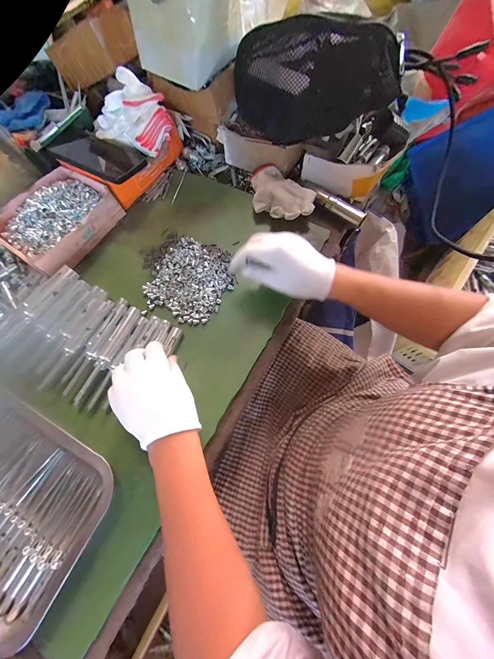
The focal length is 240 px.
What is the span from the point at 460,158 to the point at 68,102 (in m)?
1.230

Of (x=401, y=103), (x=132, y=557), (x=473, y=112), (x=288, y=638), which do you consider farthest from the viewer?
(x=473, y=112)

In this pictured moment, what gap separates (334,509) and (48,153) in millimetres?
666

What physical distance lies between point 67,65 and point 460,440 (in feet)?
2.598

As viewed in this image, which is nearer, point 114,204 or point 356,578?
point 356,578

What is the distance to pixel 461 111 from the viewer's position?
673mm

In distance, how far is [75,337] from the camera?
342 millimetres

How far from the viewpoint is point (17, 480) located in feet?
1.036

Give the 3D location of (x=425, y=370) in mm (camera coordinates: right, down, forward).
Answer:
(225, 52, 301)

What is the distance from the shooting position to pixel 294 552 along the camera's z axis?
33.3cm

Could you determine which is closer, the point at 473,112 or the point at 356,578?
the point at 356,578

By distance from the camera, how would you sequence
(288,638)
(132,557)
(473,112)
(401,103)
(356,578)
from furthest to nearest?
(473,112), (401,103), (132,557), (288,638), (356,578)

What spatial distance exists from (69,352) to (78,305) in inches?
2.72

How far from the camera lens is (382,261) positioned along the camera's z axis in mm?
578

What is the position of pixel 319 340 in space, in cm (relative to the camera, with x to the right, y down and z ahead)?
(14.7, 2.1, 48.5)

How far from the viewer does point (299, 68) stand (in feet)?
1.198

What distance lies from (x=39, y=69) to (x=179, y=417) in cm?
74.6

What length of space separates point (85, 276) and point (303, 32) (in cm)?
49.2

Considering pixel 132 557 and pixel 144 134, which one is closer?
pixel 132 557

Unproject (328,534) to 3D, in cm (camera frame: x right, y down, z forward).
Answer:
(7.4, 18.7, 21.7)

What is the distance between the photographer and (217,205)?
440 millimetres

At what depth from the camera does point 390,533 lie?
0.571 ft

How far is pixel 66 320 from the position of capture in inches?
13.53
